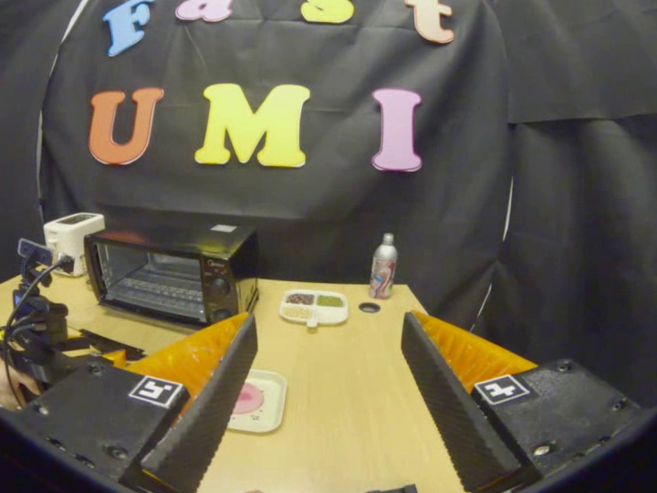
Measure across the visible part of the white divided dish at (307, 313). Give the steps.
Actual size ≈ 16.0 cm
Edge pixels: (280, 308), (348, 308)
Size in the image = 348 - 280 = 68 px
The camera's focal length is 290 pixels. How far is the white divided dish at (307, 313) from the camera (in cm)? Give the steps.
Distance = focal length * actual size / size in the image = 290 * 16.0 / 68 = 68.2 cm
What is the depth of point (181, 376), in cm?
7.9
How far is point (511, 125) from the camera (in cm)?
83.8
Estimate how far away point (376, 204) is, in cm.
88.4
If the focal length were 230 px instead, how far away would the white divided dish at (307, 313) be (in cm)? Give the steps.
Distance = focal length * actual size / size in the image = 230 * 16.0 / 68 = 54.1 cm
